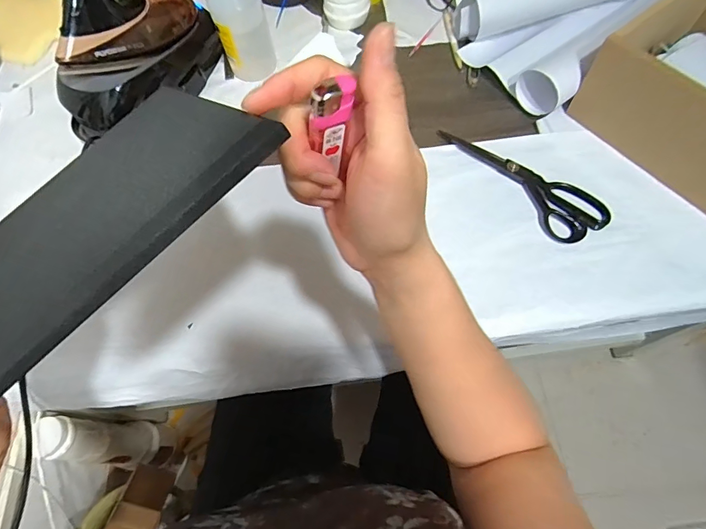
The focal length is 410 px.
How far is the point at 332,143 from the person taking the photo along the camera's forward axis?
0.221 metres

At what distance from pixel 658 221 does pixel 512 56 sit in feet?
1.044

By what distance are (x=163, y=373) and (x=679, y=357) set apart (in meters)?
1.311

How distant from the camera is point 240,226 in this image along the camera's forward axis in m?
0.551

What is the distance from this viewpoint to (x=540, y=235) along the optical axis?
51.8cm

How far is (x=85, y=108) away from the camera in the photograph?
1.965ft

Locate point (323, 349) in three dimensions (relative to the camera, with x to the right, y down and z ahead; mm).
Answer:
(-35, 100, 483)

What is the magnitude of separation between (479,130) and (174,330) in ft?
1.630

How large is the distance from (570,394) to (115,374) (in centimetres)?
114.6

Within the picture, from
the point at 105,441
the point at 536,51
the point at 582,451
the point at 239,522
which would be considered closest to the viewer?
the point at 239,522

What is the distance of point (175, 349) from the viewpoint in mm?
495

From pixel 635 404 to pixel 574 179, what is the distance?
769 mm

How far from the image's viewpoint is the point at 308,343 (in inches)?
18.95

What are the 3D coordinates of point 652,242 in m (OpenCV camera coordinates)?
(0.377, -0.028, 0.515)

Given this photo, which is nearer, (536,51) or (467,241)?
(467,241)

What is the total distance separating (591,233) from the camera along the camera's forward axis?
1.711ft

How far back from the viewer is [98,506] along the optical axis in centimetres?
84.2

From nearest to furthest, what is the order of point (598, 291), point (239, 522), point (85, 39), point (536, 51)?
point (239, 522), point (598, 291), point (85, 39), point (536, 51)

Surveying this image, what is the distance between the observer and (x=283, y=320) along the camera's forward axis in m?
0.493

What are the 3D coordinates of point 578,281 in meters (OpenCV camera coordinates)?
(0.269, 0.020, 0.490)

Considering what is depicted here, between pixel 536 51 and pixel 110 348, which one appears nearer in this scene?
pixel 110 348

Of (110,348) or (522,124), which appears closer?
(110,348)

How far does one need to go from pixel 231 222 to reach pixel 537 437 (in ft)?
1.408
